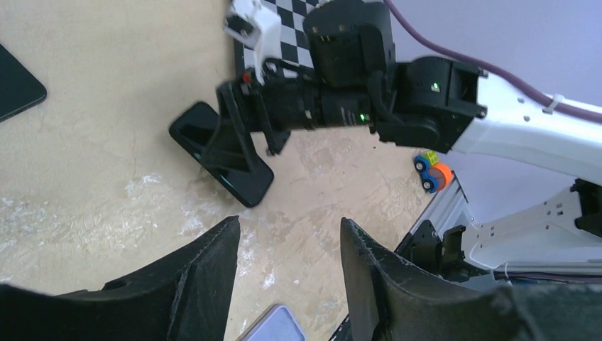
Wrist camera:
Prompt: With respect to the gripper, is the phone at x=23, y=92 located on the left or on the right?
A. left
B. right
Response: A

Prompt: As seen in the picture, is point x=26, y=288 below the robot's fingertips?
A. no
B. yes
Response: B

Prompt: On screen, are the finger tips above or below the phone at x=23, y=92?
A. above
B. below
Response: B

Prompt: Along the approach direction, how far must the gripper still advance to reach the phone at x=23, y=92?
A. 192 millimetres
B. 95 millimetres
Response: A

